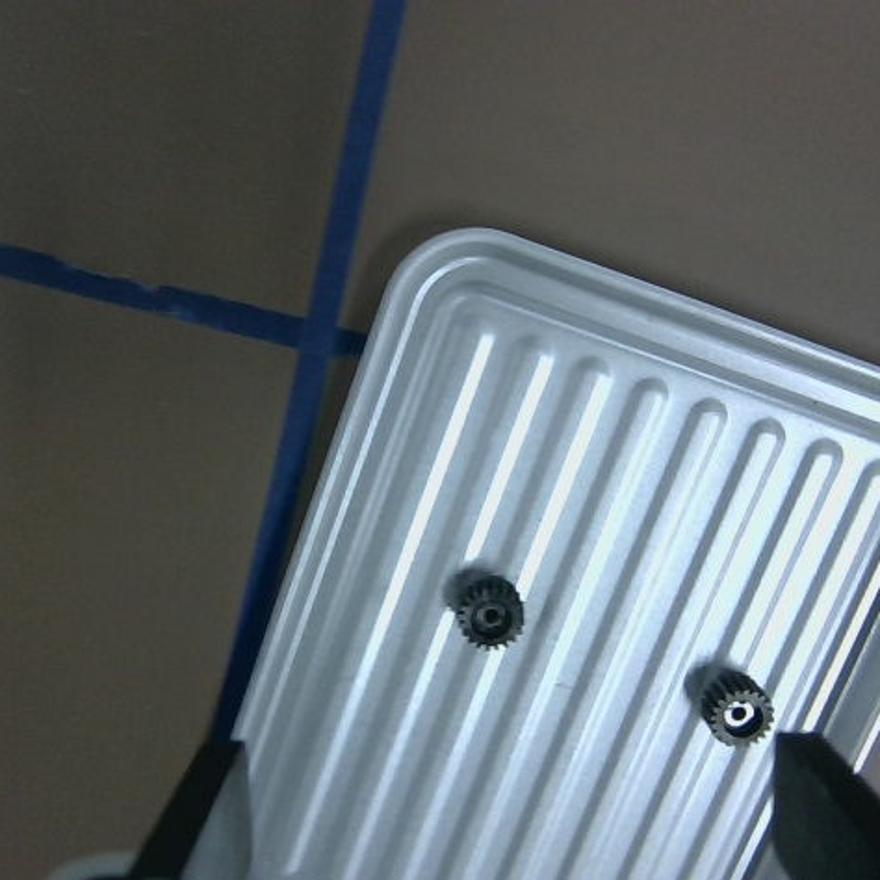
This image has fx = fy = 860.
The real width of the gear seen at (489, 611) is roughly 2.2 centimeters.
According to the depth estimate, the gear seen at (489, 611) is 28.4 centimeters from the camera.
